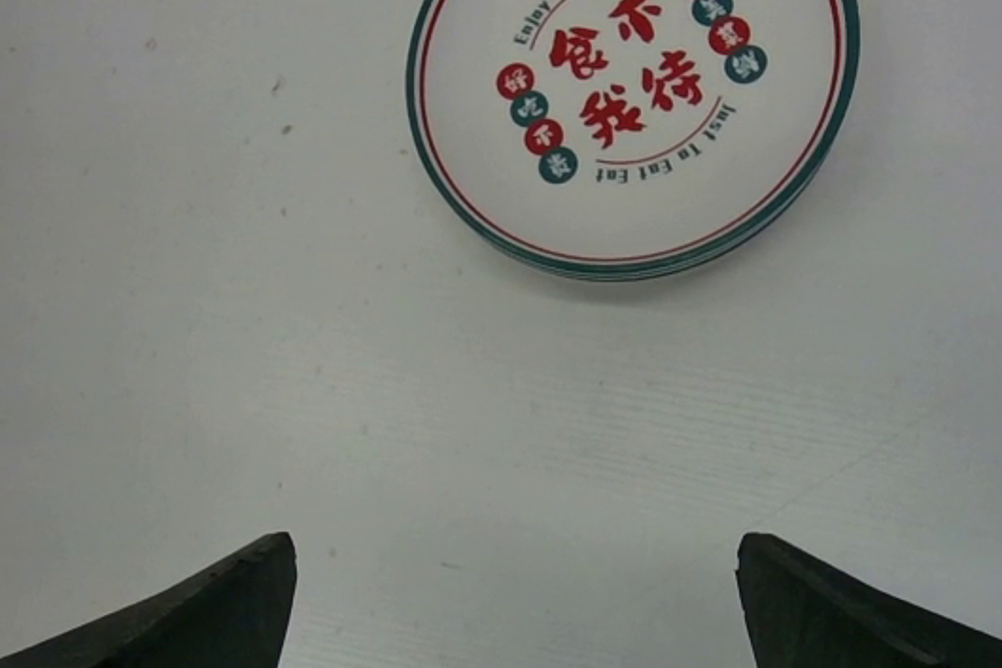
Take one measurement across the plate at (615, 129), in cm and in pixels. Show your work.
True span ~ 18.8 cm
Opposite edges: (413, 129), (836, 129)
Apparent span = 836 - 413 = 423 px
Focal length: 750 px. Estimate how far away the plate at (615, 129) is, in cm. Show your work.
Distance = focal length * true span / apparent span = 750 * 18.8 / 423 = 33.3 cm
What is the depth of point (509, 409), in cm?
36.3
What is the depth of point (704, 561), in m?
0.337
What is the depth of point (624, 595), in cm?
34.2
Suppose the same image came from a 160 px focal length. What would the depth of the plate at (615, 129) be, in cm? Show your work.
Distance = focal length * true span / apparent span = 160 * 18.8 / 423 = 7.1 cm
